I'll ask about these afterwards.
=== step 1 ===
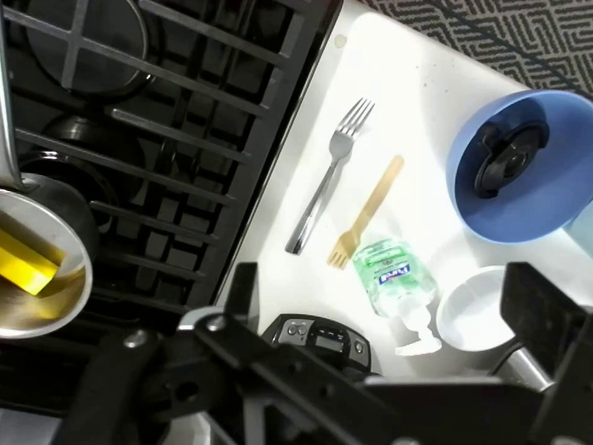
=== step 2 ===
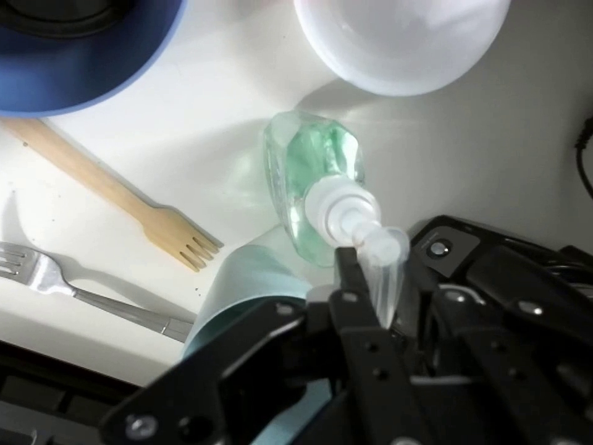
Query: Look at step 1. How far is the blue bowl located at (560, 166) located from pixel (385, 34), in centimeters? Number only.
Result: 26.2
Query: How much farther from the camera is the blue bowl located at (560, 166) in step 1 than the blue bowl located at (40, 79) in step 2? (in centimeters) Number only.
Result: 27.3
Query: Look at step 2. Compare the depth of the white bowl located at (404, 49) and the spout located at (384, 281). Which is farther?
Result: white bowl
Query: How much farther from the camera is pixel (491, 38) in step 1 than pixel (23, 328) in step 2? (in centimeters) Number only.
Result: 111.0
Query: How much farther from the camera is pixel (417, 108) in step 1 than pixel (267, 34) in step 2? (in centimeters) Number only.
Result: 20.7
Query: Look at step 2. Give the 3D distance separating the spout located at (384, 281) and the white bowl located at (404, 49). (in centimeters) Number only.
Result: 20.3
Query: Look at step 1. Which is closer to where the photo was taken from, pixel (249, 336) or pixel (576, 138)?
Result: pixel (249, 336)
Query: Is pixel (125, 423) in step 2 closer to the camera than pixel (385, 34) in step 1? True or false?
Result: true
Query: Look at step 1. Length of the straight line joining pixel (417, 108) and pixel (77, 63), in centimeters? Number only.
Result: 35.0
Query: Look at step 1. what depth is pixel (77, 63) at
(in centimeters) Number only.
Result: 43.2
